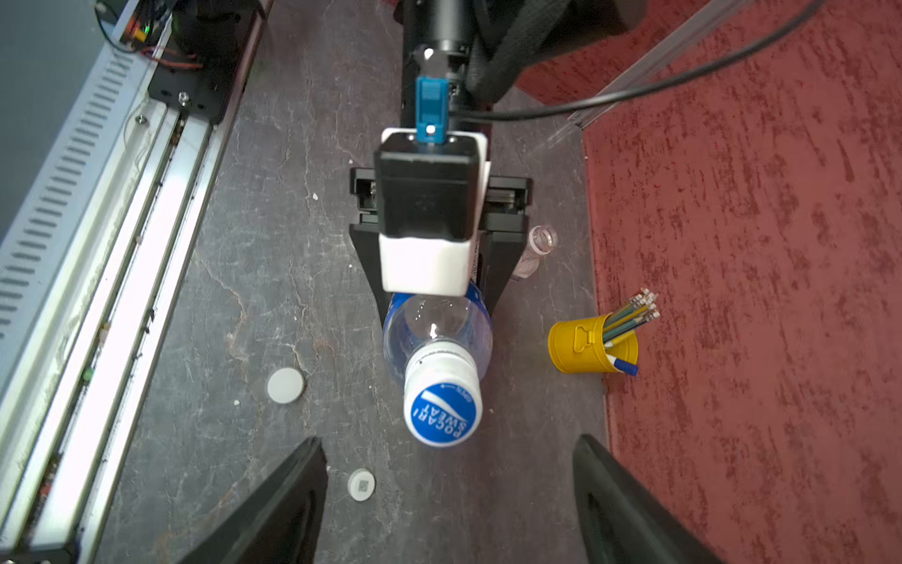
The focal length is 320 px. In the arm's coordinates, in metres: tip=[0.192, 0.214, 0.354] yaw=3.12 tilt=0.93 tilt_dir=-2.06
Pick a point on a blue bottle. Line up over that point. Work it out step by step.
Blue bottle: pixel (437, 337)
Spot straight below the gripper: (297, 410)
Offset right in the image ≈ 0.014 m
Offset up in the image ≈ 0.038 m
Image right, in the arm's axes = (cos(yaw), sin(yaw)) = (cos(3.12), sin(3.12)) = (-1.000, 0.022)
Image up, in the arm's axes = (-sin(yaw), cos(yaw)) = (-0.022, -1.000)
Move = offset right × image right + offset up × image up = 0.014 × (-1.000, 0.022) + 0.038 × (-0.022, -1.000) = (-0.015, -0.038) m
Goal = tip + move = (0.192, 0.214) + (-0.015, -0.038) = (0.177, 0.176) m
Distance to move = √((-0.015)² + (-0.038)²) = 0.041 m
Already lined up (within 0.02 m)? 0.041 ≥ 0.02, so no
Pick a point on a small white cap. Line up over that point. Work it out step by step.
Small white cap: pixel (443, 398)
Spot straight below the gripper: (297, 410)
Offset right in the image ≈ 0.007 m
Offset up in the image ≈ 0.015 m
Image right, in the arm's axes = (cos(yaw), sin(yaw)) = (cos(3.12), sin(3.12)) = (-1.000, 0.022)
Image up, in the arm's axes = (-sin(yaw), cos(yaw)) = (-0.022, -1.000)
Move = offset right × image right + offset up × image up = 0.007 × (-1.000, 0.022) + 0.015 × (-0.022, -1.000) = (-0.007, -0.015) m
Goal = tip + move = (0.192, 0.214) + (-0.007, -0.015) = (0.185, 0.199) m
Distance to move = √((-0.007)² + (-0.015)²) = 0.017 m
Already lined up (within 0.02 m)? 0.017 < 0.02, so yes
